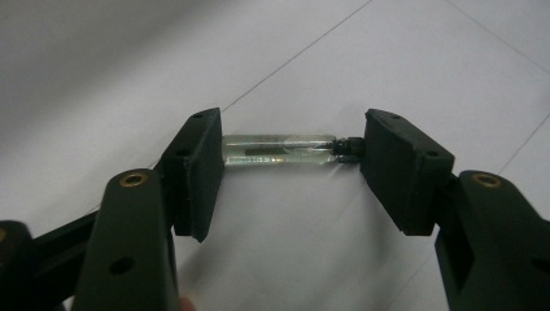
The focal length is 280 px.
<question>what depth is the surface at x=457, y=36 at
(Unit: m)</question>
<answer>roughly 0.133m</answer>
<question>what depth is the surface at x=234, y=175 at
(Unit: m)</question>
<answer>roughly 0.102m</answer>
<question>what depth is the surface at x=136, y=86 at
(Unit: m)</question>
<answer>roughly 0.118m</answer>
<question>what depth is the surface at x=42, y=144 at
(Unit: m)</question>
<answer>roughly 0.108m</answer>
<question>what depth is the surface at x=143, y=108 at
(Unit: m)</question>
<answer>roughly 0.115m</answer>
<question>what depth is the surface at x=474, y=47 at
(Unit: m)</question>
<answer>roughly 0.131m</answer>
